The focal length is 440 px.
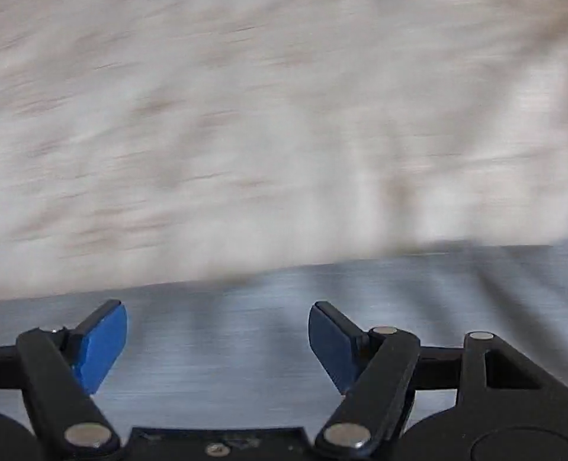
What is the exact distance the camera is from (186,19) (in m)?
0.522

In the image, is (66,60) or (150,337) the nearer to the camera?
(150,337)

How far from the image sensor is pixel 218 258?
12.30 inches

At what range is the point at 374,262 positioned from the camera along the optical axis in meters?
0.286

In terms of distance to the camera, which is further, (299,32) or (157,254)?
(299,32)

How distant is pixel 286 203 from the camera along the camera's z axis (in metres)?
0.328

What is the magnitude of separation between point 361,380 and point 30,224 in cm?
39.3

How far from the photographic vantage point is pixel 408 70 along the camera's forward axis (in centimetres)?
37.7

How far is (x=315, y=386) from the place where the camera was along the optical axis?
9.54 inches

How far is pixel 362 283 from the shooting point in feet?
0.908

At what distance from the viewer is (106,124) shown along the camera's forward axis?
0.430 meters

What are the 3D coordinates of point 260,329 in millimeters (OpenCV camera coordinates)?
(-14, 62, 269)

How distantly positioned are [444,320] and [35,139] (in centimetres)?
45.9

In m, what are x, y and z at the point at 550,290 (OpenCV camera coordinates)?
(0.172, 0.039, 0.244)

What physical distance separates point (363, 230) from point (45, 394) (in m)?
0.259

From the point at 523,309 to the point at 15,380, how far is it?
265mm

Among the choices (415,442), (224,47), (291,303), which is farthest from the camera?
(224,47)

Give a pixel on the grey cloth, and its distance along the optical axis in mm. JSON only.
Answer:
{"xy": [445, 287], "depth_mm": 263}
